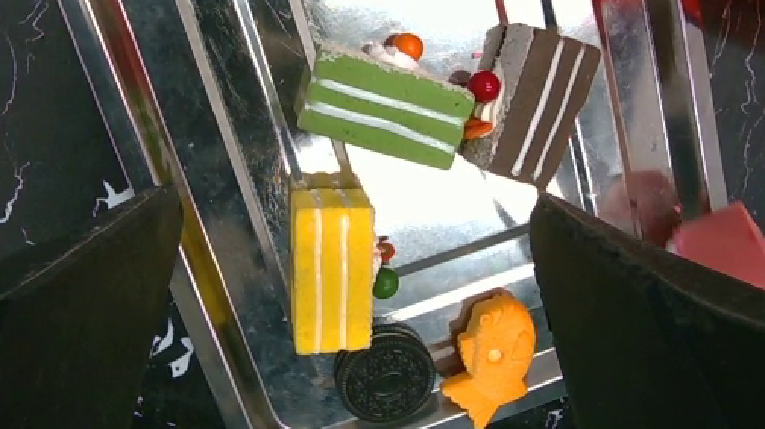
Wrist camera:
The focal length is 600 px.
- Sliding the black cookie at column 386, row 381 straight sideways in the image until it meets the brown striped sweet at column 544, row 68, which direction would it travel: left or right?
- right
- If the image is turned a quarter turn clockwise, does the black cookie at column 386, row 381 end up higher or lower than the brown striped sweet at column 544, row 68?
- higher
